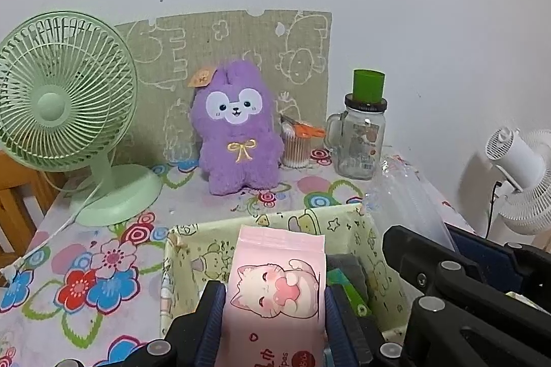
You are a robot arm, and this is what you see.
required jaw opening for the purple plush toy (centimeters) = 12.0
